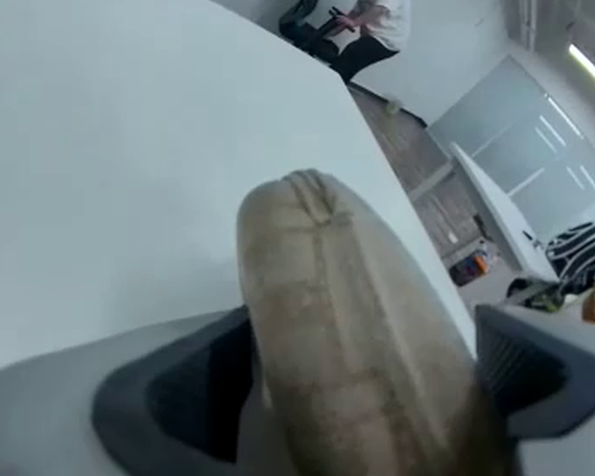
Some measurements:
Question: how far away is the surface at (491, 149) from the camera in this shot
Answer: Around 341.5 centimetres.

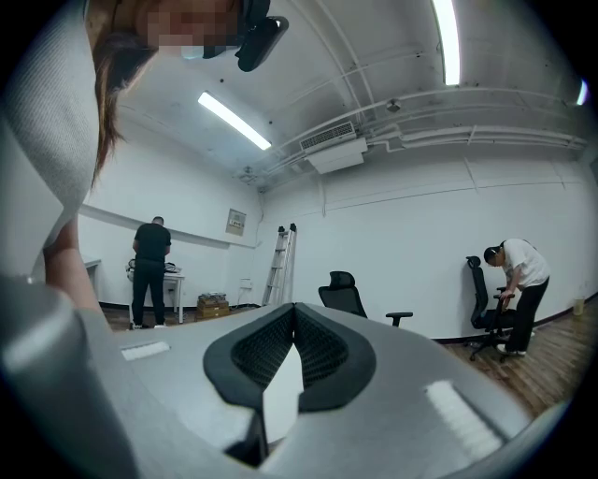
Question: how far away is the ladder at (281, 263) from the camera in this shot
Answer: Around 260.6 centimetres.

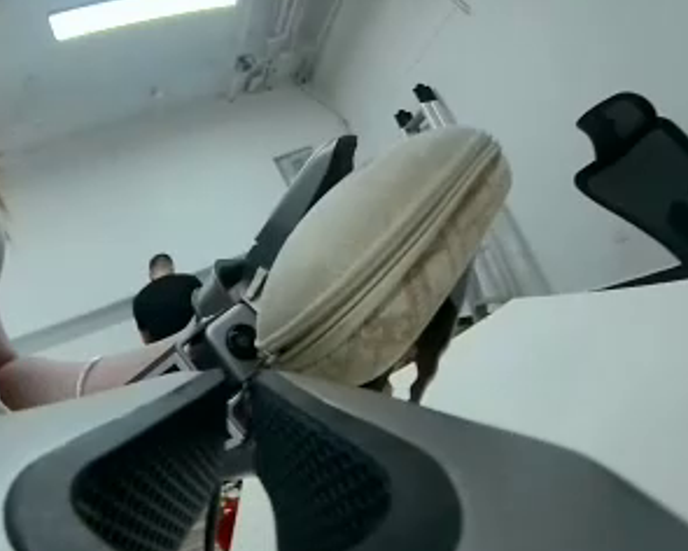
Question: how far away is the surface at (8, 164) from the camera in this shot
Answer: Around 196.8 centimetres.

